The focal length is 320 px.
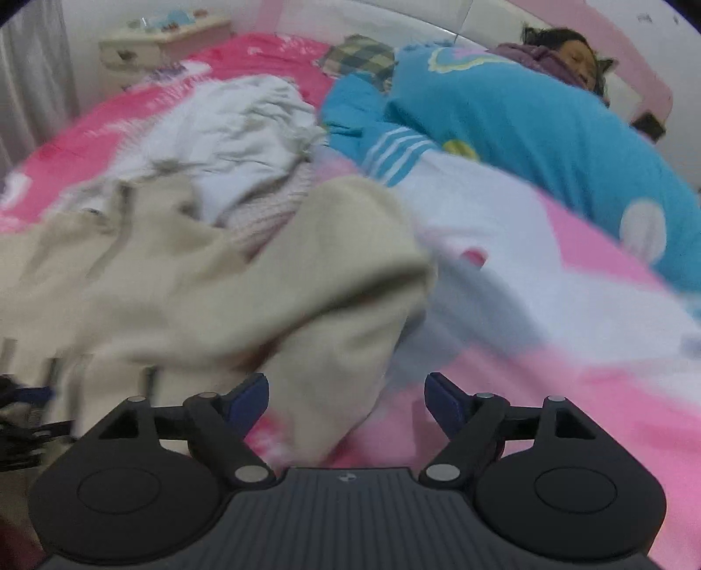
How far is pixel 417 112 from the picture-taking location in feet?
1.03

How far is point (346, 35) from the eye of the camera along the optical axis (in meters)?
0.83

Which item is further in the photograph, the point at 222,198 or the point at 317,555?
the point at 222,198

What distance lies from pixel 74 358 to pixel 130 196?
0.25m

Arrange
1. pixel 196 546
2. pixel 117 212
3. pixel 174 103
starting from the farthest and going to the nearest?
pixel 174 103
pixel 117 212
pixel 196 546

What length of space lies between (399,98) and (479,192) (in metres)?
0.20

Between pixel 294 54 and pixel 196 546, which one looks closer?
pixel 196 546

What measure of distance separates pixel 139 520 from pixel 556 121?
34.7cm

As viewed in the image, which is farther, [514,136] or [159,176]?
[159,176]

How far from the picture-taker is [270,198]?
411 millimetres

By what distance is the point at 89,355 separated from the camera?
302 mm

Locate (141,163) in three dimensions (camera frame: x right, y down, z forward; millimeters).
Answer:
(-347, -228, 431)

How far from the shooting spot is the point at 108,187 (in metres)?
0.41

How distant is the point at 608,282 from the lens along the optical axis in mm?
159

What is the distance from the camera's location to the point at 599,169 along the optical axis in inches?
7.87

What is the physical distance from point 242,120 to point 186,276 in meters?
0.27

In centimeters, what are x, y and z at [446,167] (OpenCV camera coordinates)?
(8.0, -11.0, 24.7)

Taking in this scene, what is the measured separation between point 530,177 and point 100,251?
539mm

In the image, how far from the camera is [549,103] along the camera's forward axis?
0.22 meters

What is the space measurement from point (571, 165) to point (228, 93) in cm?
51.2

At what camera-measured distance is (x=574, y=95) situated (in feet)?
0.69

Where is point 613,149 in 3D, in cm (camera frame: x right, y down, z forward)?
(22.7, -13.1, 19.2)

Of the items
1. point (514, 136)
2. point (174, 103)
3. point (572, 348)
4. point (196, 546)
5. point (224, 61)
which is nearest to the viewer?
point (196, 546)
